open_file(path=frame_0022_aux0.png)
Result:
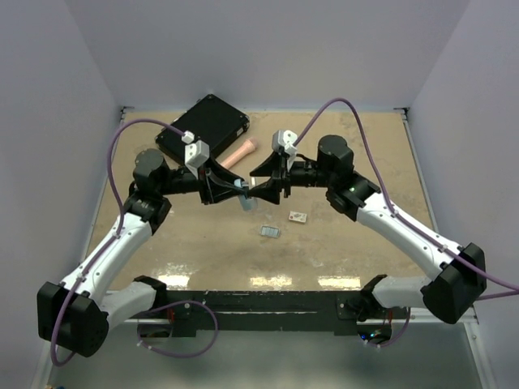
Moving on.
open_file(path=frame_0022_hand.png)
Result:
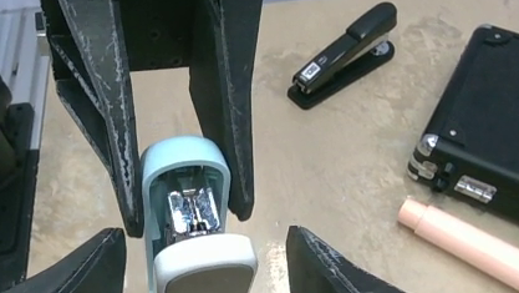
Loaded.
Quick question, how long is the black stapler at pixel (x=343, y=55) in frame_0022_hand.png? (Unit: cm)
15.1 cm

